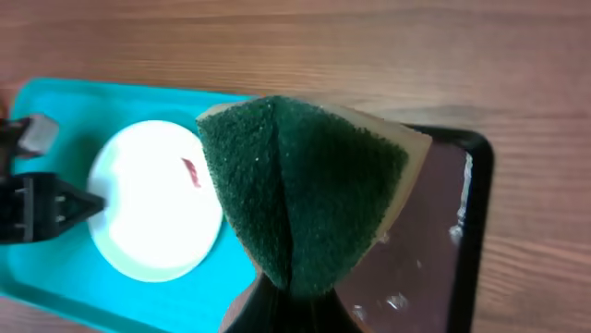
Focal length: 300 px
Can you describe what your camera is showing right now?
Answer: A soft dark green item with a beige side is in front of the camera, above a wooden surface with a bright blue tray holding a round white dish and a dark tray with a black rim.
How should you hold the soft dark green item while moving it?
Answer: Pinch it firmly near its middle.
Seen from the camera, which is farther off, the sponge at x=305, y=185 or point x=180, y=84? Reply in plain English.
Answer: Point x=180, y=84 is further away.
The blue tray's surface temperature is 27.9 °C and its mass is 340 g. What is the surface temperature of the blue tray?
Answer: The blue tray's surface temperature is 27.9 °C.
I'm trying to figure out if point x=247, y=271 or point x=368, y=166 is closer to the camera. Which? Reply in plain English.
Answer: Point x=368, y=166 is nearer.
Let me know the depth of point x=548, y=216. Reply in plain English.
Answer: Approximately 271 mm.
Point x=72, y=41 is less than 240 mm from camera, true?
Answer: no
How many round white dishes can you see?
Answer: There is one round white dish.
